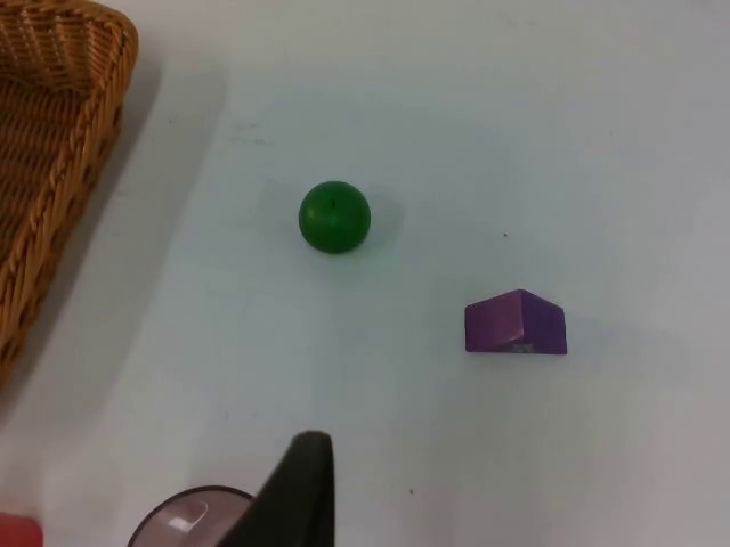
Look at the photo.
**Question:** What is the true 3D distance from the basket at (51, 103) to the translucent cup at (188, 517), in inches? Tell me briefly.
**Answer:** The estimated distance from the translucent cup at (188, 517) to the basket at (51, 103) is 12.8 in.

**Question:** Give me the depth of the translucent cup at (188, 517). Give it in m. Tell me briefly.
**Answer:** From the lens, the translucent cup at (188, 517) is about 0.297 m away.

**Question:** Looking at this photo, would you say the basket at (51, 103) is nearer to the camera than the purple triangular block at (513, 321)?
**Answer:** No.

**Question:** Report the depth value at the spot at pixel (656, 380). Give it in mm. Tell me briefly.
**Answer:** The spot at pixel (656, 380) has a depth from the camera of 406 mm.

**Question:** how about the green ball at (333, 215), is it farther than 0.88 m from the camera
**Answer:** No.

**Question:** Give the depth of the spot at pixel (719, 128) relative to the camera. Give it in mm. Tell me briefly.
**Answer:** The distance from the camera to the spot at pixel (719, 128) is 477 mm.

